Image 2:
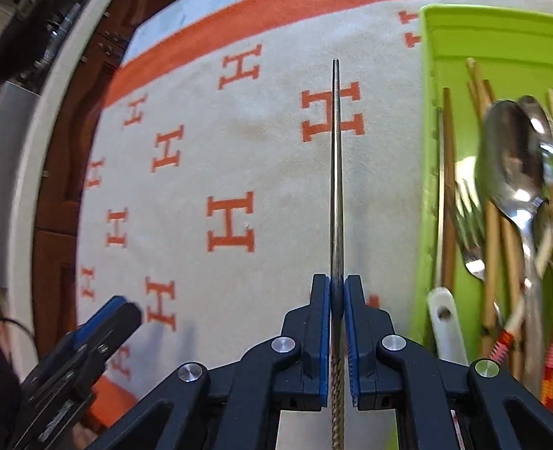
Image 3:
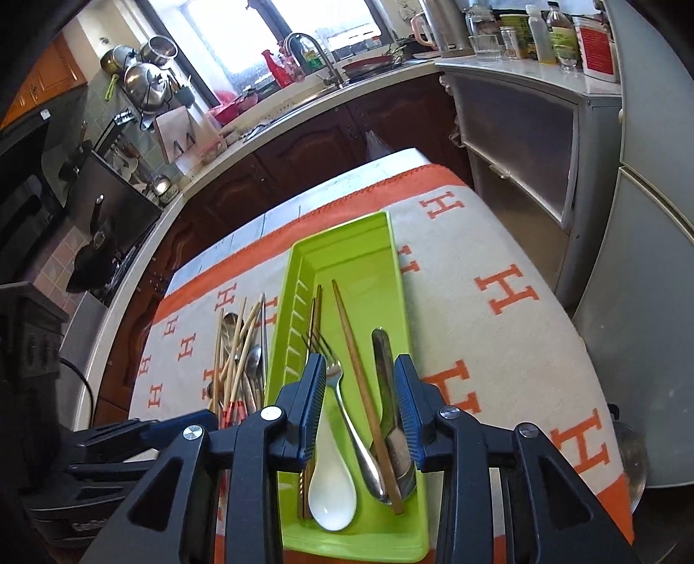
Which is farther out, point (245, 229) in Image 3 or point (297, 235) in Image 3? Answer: The more distant is point (245, 229) in Image 3.
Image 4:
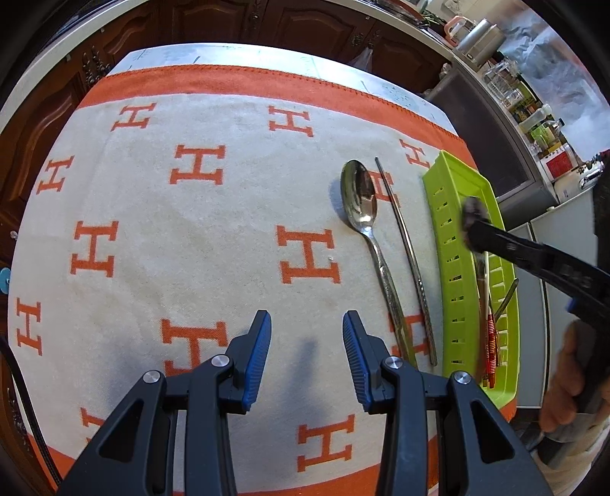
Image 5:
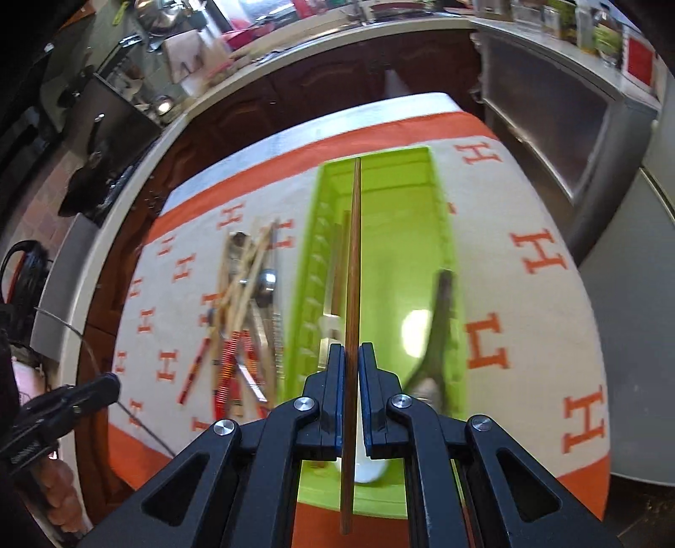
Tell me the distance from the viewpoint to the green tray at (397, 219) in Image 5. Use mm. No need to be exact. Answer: About 246 mm.
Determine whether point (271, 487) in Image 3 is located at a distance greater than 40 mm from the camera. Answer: Yes
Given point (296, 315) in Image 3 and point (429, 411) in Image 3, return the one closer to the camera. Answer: Point (429, 411) in Image 3.
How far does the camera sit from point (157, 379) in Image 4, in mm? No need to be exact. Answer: The camera is 64 mm from point (157, 379) in Image 4.
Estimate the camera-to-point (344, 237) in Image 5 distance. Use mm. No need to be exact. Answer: The camera is 256 mm from point (344, 237) in Image 5.
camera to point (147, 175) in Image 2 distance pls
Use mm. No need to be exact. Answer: The depth is 301 mm.
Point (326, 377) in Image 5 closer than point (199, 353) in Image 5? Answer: Yes
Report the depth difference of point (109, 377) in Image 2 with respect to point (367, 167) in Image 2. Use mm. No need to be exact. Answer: My estimate is 122 mm.
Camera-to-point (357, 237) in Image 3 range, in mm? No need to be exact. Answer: About 294 mm.
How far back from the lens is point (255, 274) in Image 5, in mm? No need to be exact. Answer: 266 mm from the camera.
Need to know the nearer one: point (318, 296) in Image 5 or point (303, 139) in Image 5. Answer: Point (318, 296) in Image 5 sits closer.
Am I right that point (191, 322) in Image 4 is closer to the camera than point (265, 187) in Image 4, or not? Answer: Yes
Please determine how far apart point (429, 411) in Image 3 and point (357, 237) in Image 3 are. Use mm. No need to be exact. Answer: Around 239 mm, point to point.
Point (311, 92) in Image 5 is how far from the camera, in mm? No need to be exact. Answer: Depth: 708 mm.
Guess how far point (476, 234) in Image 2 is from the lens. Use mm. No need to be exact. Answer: I'd say 140 mm.
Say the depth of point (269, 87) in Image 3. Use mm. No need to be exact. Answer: Looks like 1053 mm.
